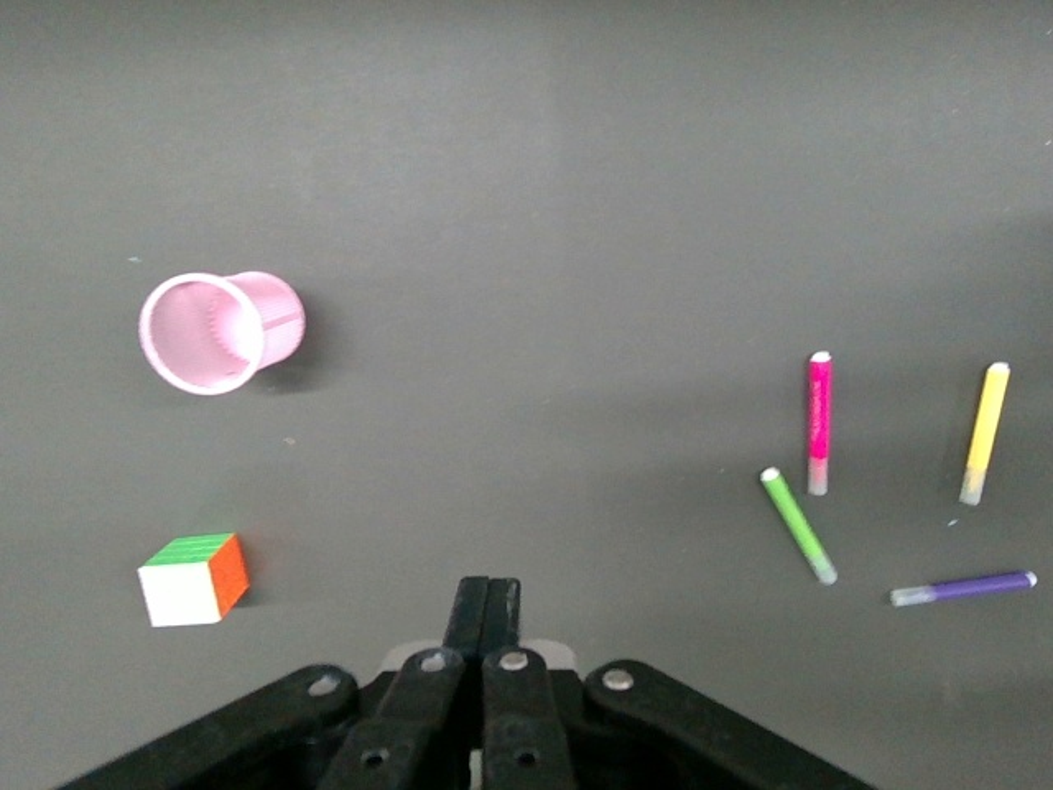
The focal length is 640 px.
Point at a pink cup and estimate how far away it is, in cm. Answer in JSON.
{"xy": [214, 329], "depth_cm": 54.4}
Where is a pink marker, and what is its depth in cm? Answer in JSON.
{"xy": [820, 366], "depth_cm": 56.1}
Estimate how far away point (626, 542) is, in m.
0.613
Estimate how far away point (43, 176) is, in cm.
53.4
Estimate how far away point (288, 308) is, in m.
0.536
